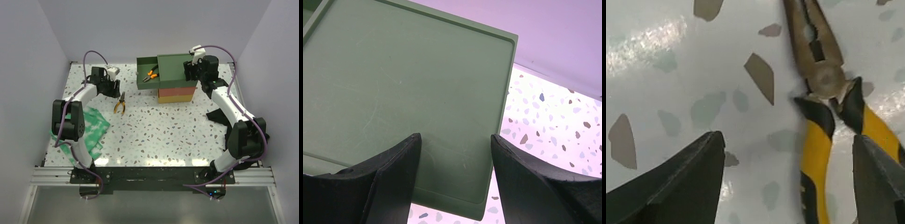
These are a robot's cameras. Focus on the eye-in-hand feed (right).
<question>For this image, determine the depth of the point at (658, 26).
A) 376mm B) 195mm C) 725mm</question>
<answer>B</answer>
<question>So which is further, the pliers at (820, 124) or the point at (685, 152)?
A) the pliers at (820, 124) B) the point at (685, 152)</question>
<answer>A</answer>
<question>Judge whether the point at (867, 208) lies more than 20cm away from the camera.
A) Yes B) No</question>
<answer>B</answer>
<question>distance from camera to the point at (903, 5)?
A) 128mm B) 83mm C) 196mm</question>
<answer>C</answer>
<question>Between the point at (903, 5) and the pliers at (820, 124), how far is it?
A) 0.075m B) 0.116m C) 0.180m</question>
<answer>A</answer>
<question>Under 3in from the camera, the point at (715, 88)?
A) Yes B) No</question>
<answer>B</answer>
